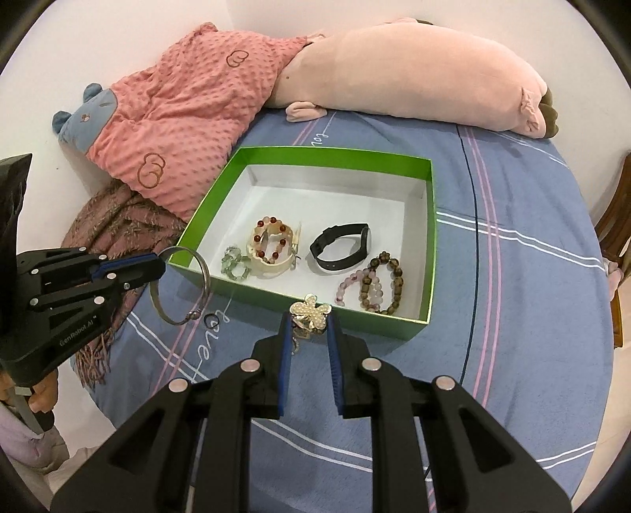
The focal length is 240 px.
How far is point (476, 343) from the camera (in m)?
0.21
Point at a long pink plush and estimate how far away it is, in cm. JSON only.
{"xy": [178, 120], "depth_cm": 34.7}
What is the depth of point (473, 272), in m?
0.25
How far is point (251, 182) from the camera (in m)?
0.38
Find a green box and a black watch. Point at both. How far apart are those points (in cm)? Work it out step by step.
Green box: pixel (270, 161), depth ≈ 33.9 cm
Black watch: pixel (331, 234), depth ≈ 29.4 cm
Offset in the image plane ≈ 14.3 cm
Depth offset = 33.9 - 29.4 = 4.5 cm
Distance = √(offset in the image plane² + depth offset²) = √(14.3² + 4.5²) = 15.0 cm
